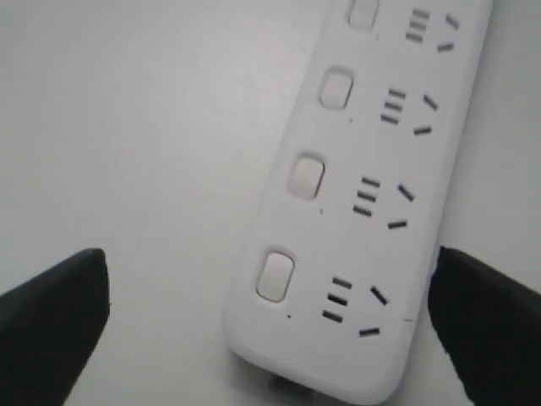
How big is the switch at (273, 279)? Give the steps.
True span ~ 1.9 cm
Endpoints: (267, 300), (282, 254)
Span in pixels = sqrt((282 - 267)**2 + (300 - 254)**2) = 48 px
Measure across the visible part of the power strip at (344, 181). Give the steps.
True span ~ 7.3 cm
Endpoints: (274, 163), (443, 207)
Span in pixels = sqrt((443 - 274)**2 + (207 - 163)**2) = 175 px
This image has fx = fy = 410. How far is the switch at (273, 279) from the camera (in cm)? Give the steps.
Distance from the camera = focal length * true span / span in pixels = 410 * 1.9 / 48 = 16.2 cm
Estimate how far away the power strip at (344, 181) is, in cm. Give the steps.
Distance from the camera = focal length * true span / span in pixels = 410 * 7.3 / 175 = 17.1 cm
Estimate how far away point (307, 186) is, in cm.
18.0
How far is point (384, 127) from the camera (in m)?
0.185
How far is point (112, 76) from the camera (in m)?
0.234
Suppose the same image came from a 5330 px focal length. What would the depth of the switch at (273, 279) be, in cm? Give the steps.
Distance from the camera = focal length * true span / span in pixels = 5330 * 1.9 / 48 = 211.0 cm
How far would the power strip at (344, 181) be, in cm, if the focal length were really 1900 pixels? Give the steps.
Distance from the camera = focal length * true span / span in pixels = 1900 * 7.3 / 175 = 79.3 cm
